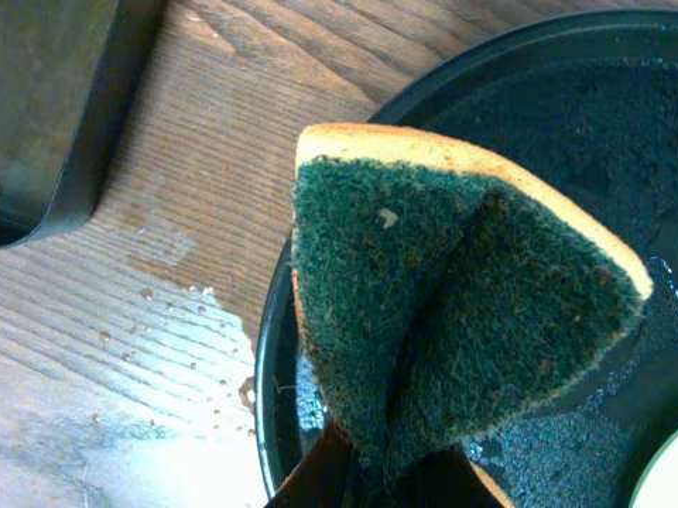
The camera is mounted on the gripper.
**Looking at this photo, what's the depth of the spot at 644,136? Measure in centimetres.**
It's 21.6 centimetres away.

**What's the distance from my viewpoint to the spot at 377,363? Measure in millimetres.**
Somewhere near 75 millimetres.

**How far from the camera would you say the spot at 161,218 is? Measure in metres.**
It's roughly 0.232 metres from the lens.

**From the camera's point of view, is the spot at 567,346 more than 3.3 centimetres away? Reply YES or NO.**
YES

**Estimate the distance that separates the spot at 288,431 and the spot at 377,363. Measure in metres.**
Roughly 0.159 metres in a straight line.

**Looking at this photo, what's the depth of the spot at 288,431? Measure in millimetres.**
The camera is 217 millimetres from the spot at 288,431.

